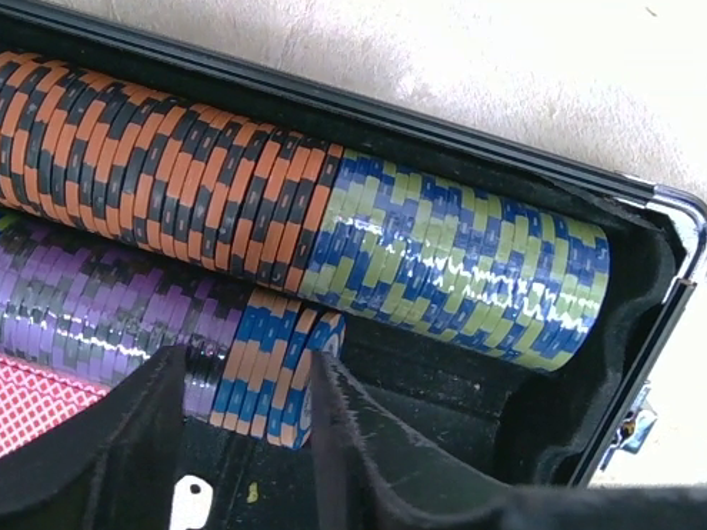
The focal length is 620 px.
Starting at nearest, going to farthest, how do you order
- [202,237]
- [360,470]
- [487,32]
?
1. [360,470]
2. [202,237]
3. [487,32]

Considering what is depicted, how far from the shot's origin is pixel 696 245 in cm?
15.1

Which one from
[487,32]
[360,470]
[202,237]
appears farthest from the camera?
[487,32]

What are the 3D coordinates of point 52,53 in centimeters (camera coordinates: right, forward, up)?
(-7.4, 14.2, 5.2)

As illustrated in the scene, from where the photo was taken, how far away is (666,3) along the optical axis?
6.66 inches

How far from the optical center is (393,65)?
173 millimetres

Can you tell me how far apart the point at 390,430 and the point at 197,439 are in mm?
124

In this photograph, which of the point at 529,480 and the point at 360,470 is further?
the point at 529,480

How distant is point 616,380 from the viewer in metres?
0.157

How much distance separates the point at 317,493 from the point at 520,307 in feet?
0.233

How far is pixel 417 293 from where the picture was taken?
0.471 ft

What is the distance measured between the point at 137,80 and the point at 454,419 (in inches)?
5.31

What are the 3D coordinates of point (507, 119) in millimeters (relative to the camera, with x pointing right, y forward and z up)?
(43, 178, 41)

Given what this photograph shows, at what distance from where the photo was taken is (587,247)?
14.8 centimetres

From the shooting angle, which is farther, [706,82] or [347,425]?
[706,82]

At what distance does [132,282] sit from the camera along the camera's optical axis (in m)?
0.151

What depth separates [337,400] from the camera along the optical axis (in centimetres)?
10.6

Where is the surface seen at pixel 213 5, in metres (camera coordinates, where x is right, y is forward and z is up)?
(-0.039, 0.166, 0.072)

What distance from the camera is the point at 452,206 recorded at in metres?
0.145

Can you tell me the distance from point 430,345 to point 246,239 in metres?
0.073

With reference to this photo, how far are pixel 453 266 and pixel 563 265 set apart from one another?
0.98 inches

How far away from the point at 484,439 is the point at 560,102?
0.334 feet

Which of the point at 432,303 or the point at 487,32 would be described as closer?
the point at 432,303
